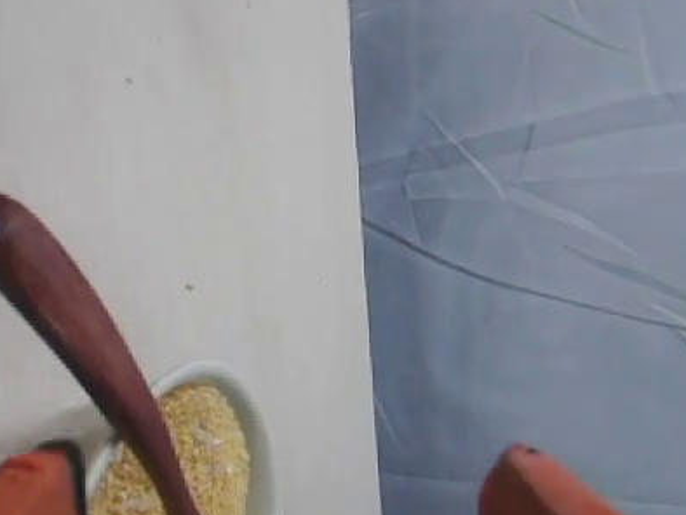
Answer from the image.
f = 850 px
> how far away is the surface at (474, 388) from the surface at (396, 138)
20.7cm
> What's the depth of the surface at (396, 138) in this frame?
65.4cm
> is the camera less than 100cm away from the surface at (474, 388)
Yes
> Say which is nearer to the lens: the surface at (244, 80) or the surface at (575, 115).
The surface at (244, 80)
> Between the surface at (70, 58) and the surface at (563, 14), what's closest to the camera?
The surface at (70, 58)
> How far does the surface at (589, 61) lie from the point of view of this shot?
60.0cm
